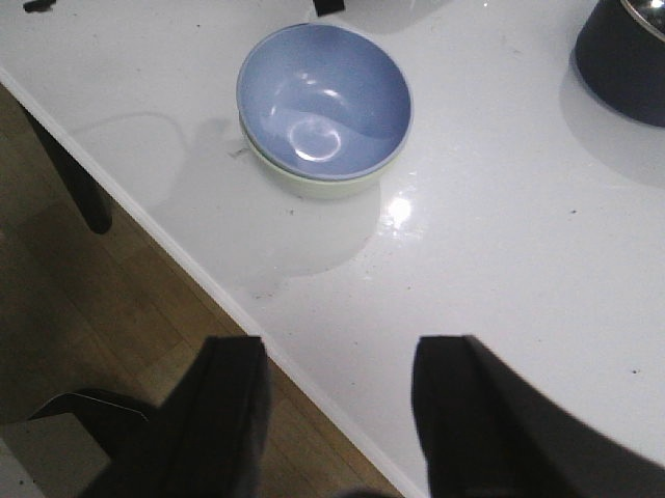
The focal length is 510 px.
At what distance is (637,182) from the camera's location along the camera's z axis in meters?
0.468

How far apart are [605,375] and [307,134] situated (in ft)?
0.978

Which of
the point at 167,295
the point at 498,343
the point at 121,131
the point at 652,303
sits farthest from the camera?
the point at 167,295

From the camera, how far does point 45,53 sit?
47.9 centimetres

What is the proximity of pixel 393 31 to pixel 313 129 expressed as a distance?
173mm

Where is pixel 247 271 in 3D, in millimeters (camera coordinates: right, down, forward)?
(-63, 26, 393)

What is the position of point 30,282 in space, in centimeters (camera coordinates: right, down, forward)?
(-67.0, 10.3, 115.8)

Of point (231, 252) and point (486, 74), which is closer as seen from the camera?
point (231, 252)

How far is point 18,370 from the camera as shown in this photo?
3.504 feet

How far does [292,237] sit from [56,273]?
969 millimetres

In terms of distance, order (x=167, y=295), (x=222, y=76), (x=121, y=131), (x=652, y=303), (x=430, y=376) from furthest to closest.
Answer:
(x=167, y=295) > (x=222, y=76) > (x=121, y=131) > (x=652, y=303) > (x=430, y=376)

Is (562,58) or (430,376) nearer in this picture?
(430,376)

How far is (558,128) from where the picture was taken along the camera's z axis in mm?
491

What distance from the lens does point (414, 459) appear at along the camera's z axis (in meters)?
0.339

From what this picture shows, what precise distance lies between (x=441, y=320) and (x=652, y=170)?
26.1 centimetres

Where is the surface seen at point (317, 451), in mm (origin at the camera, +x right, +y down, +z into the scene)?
(-24, 434, 1039)

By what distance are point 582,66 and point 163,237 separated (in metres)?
0.439

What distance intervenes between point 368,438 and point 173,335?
872 mm

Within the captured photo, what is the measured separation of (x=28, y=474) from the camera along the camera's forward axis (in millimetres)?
642

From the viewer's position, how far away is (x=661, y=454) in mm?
355

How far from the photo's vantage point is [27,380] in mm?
1061

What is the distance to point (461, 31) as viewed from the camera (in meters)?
0.546
